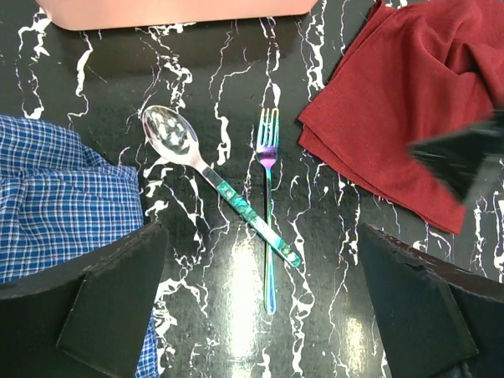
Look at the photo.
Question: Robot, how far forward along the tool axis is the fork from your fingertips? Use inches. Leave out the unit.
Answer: 7.8

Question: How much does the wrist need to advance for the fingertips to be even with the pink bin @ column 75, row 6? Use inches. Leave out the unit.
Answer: 8.4

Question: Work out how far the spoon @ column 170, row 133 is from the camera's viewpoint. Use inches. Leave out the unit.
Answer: 12.0

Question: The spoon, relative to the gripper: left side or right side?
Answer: left

